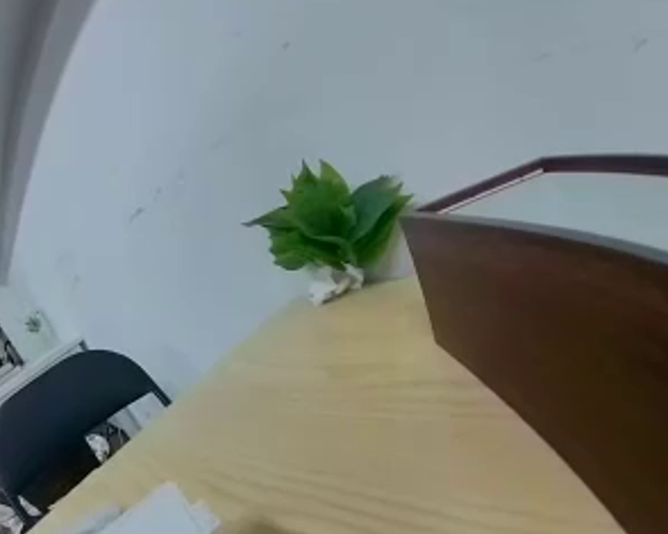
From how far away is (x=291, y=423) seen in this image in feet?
0.772

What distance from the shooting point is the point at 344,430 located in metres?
0.212

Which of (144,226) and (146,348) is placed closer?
(144,226)

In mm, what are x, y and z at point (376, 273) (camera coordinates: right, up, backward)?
(52, -8, -454)

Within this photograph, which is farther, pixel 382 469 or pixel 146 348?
pixel 146 348

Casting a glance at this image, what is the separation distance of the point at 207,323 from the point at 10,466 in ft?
1.857

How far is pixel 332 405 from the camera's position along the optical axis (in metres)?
0.242

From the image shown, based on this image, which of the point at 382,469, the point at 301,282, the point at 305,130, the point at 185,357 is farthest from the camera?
the point at 185,357

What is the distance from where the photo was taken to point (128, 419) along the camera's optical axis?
1.389 metres

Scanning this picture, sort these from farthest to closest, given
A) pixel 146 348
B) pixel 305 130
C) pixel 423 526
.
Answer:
pixel 146 348 > pixel 305 130 > pixel 423 526

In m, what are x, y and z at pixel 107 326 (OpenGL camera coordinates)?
(-0.794, -0.175, -1.042)

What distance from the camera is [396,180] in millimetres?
415

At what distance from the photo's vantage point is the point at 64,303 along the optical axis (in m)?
1.205

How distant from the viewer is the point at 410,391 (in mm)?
230

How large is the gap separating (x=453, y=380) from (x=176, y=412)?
0.268 meters

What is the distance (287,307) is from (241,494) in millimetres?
343

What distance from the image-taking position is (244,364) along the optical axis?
370mm

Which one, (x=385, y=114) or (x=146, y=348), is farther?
(x=146, y=348)

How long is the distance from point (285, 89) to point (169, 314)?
1.940 ft

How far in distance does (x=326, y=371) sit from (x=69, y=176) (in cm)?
85.5

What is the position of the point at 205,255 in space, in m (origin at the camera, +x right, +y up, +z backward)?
(-0.231, 0.029, -0.621)

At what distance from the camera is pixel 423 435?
0.615ft

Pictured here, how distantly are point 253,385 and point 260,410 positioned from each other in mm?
51
